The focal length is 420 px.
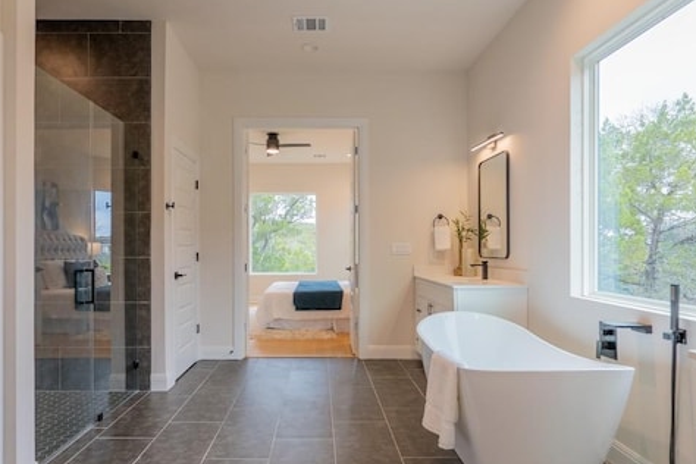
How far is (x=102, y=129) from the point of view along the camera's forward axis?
9.55 ft

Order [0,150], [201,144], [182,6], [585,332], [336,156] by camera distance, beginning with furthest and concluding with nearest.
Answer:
1. [336,156]
2. [201,144]
3. [182,6]
4. [585,332]
5. [0,150]

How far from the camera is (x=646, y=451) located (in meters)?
2.06

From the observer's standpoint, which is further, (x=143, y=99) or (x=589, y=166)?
(x=143, y=99)

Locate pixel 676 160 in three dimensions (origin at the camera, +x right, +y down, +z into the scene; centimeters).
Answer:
(148, -32, 207)

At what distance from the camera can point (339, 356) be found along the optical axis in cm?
433

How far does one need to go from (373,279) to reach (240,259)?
136cm

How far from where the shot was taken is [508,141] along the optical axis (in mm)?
3512

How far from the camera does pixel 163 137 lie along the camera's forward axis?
3.24m

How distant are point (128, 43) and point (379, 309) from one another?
3230mm

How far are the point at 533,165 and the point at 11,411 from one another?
333cm

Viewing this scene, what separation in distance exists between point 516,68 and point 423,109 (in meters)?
1.18

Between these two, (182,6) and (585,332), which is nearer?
(585,332)

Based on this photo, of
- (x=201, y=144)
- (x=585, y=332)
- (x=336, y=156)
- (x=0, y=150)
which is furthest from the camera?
(x=336, y=156)

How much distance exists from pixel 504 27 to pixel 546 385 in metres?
2.98

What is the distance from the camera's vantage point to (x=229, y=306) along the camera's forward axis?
13.5ft

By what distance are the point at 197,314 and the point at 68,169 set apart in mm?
1946

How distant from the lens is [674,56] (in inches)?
82.4

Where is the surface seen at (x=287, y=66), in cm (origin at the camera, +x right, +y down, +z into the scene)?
(-61, -161, 417)

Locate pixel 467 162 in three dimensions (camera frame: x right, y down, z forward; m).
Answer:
(1.20, -0.70, 4.46)

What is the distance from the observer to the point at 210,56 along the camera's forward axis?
3913 mm

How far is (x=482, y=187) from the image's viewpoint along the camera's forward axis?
4.02 metres
